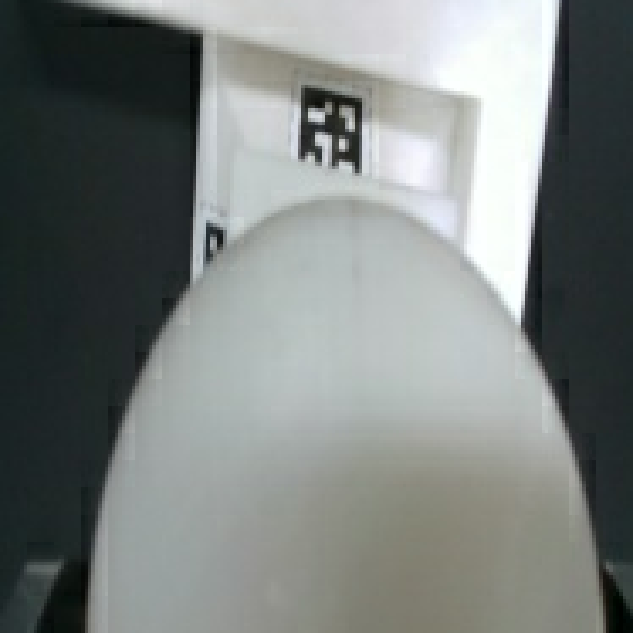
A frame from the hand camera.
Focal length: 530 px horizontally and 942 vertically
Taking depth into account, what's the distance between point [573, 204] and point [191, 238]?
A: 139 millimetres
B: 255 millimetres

A

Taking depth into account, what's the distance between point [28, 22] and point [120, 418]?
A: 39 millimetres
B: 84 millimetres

B

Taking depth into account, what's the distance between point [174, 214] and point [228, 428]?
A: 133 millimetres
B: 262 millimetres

A

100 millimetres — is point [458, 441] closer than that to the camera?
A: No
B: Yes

B

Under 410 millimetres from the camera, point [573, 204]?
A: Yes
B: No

A

